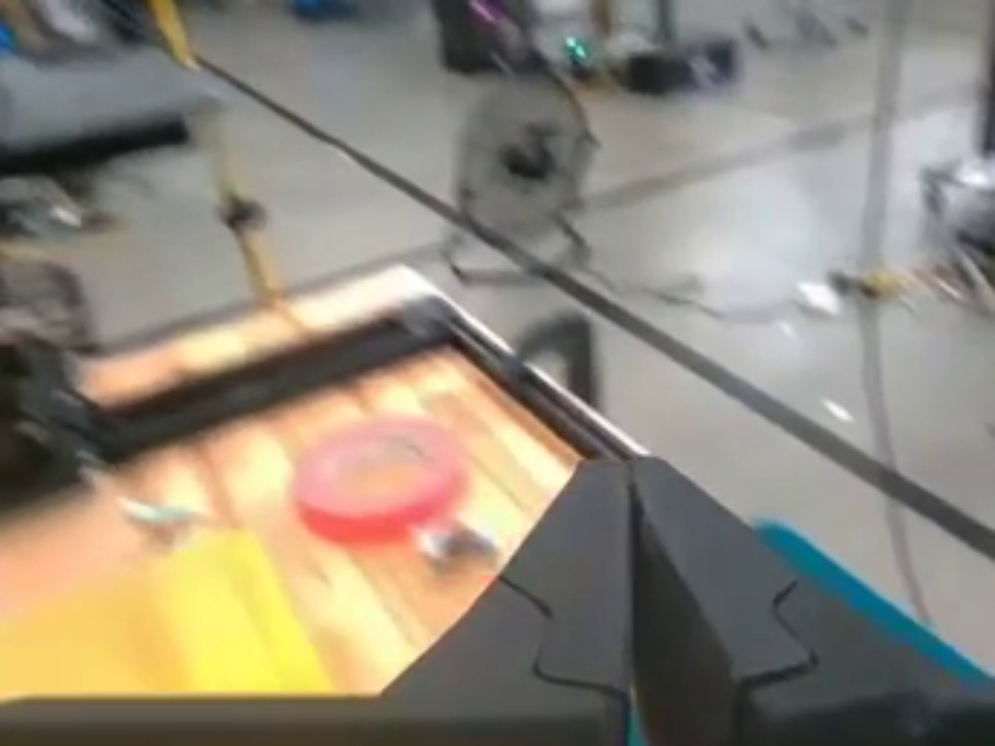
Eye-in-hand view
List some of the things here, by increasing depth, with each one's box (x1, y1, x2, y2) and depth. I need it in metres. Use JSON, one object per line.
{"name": "small silver metal part", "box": [417, 520, 498, 570], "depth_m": 0.587}
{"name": "small silver metal part", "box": [119, 497, 205, 546], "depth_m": 0.644}
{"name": "red round object", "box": [292, 416, 469, 544], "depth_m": 0.660}
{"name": "large black box", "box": [619, 35, 740, 95], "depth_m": 4.650}

